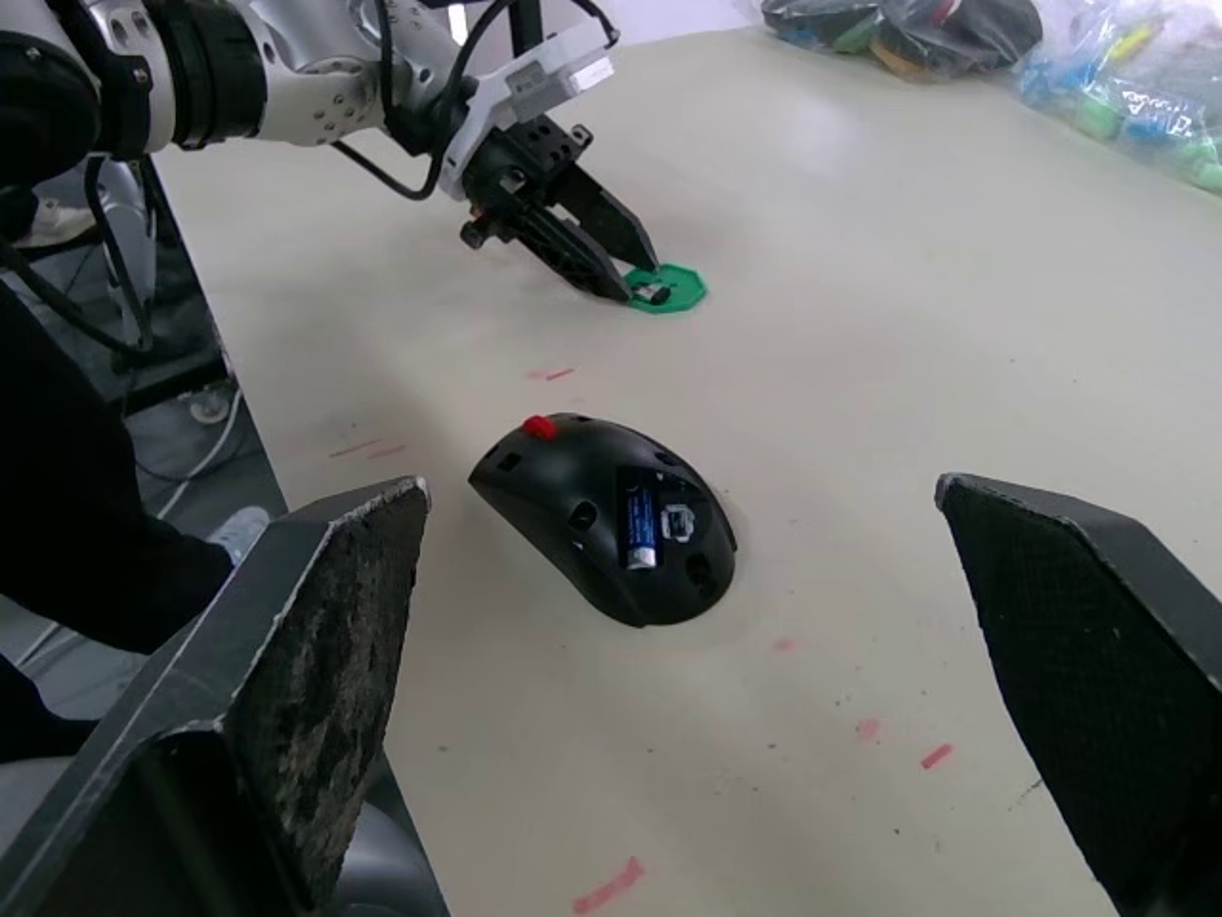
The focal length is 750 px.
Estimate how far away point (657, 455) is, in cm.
27.3
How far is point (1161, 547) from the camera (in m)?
0.071
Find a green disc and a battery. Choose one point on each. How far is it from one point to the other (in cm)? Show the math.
Green disc: pixel (676, 287), depth ≈ 40.7 cm
Battery: pixel (642, 511), depth ≈ 25.3 cm
Gap in the image plane ≈ 11.3 cm
Depth gap = 40.7 - 25.3 = 15.4 cm
Total distance = √(gap in the image plane² + depth gap²) = √(11.3² + 15.4²) = 19.1 cm
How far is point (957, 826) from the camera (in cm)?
19.5
